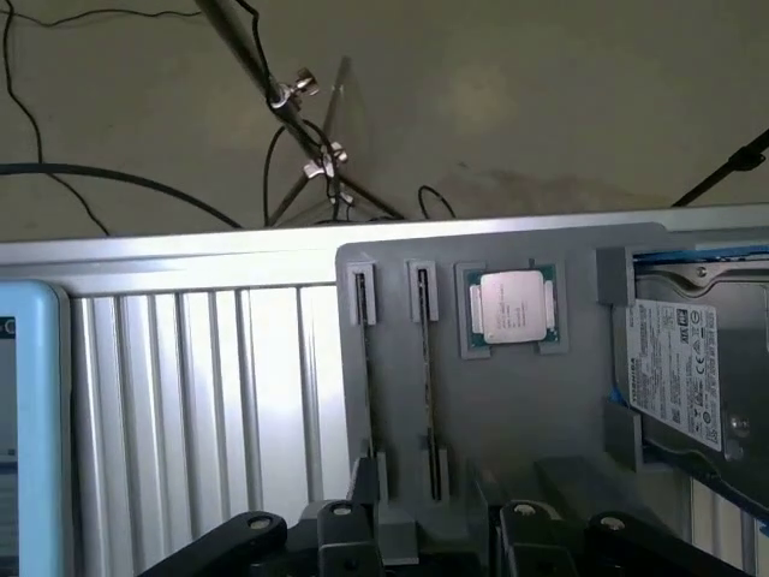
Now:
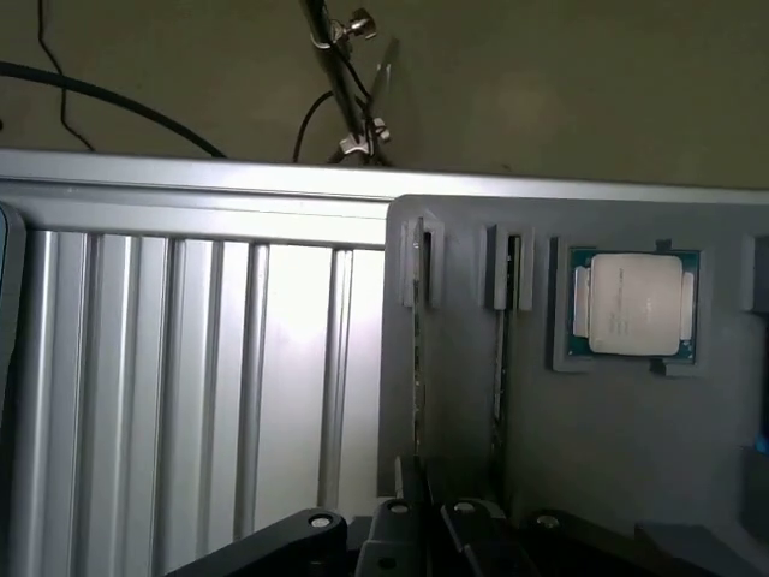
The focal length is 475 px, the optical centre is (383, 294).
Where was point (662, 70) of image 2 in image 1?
[594, 62]
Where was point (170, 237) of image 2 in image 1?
[175, 293]
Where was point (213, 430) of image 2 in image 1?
[224, 431]
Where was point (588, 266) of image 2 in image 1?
[478, 283]
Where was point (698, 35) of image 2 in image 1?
[623, 27]
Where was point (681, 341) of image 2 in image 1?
[548, 329]
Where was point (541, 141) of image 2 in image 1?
[491, 138]
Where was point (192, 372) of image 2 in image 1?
[204, 390]
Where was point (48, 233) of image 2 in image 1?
[84, 300]
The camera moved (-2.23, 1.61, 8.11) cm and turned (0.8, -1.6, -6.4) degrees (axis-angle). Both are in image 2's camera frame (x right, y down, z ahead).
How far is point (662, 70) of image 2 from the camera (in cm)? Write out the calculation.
Same point in image 1: (594, 62)
Lens distortion: small
Corrected for the turn = (594, 62) rotated by (-0.8, 1.6, 6.4) degrees = (633, 93)
Shift in x = 633 - 662 = -29 px
Pixels from centre = 633 - 383 = 250 px
Depth = (focal length × move right - pixels from centre × move ahead) / shift = (475 × (-2.23) - 250 × 8.11) / (-29) = (-1059.25 - 2027.5) / (-29) = -3086.75 / (-29) = 106.4 cm
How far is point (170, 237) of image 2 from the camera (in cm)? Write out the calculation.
Same point in image 1: (175, 293)
Lens distortion: small
Corrected for the turn = (175, 293) rotated by (-0.8, 1.6, 6.4) degrees = (192, 277)
Shift in y = 277 - 237 = 40 px
Pixels from centre = 277 - 294 = -17 px
Depth = (focal length × move down - pixels from centre × move ahead) / shift = (475 × 1.61 - (-17) × 8.11) / 40 = (764.75 - (-137.87)) / 40 = 902.62 / 40 = 22.6 cm
